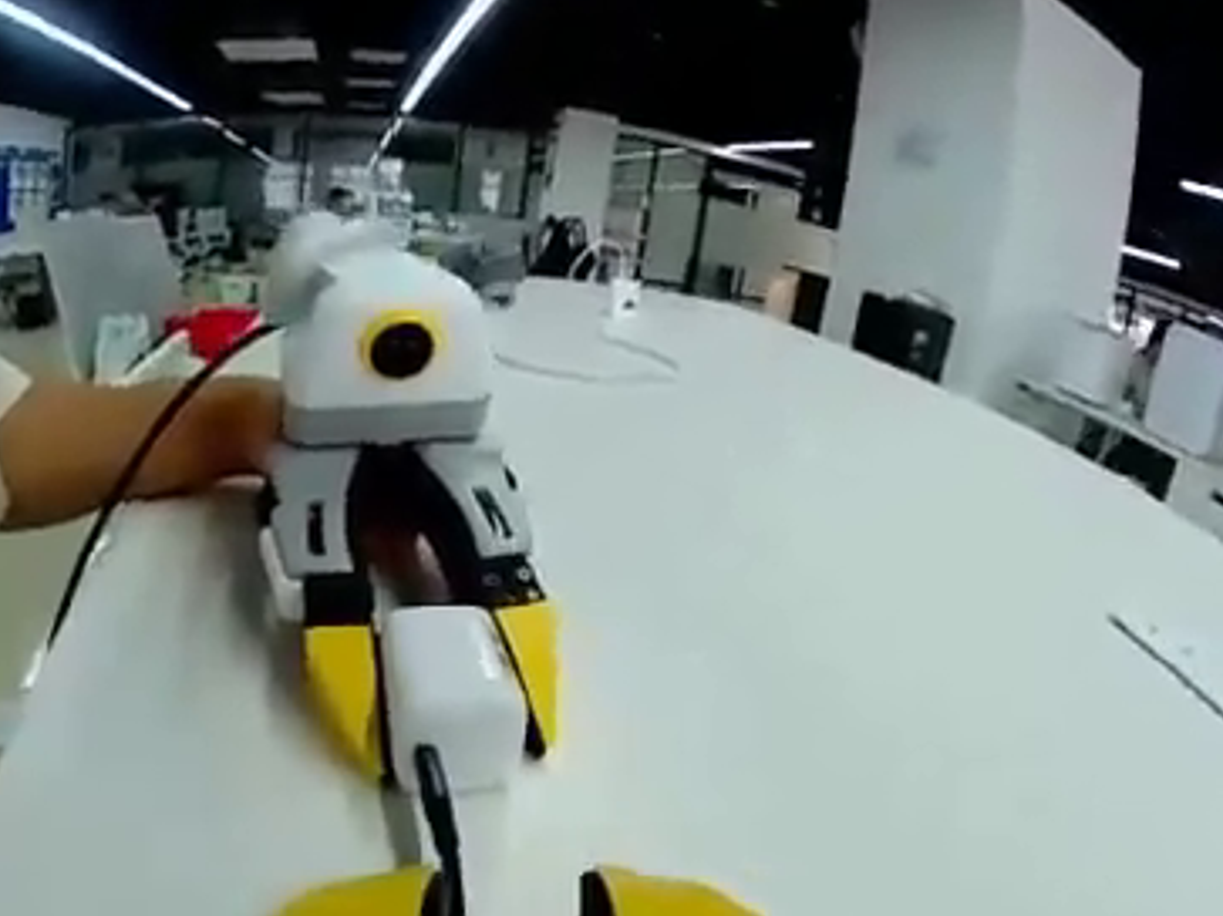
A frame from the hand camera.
What is the longest dimension of the small white adapter in cm?
Answer: 5.6 centimeters
camera to the column at <988, 197> distance pls
[cm]
Answer: 210.8 centimeters
Tell me how far it is between the small white adapter at <449, 678> and the column at <988, 197>. [cm]
Answer: 311.2 centimeters
Planning a pinch grasp on the small white adapter: how wide is it in cm?
Answer: 3.8 centimeters
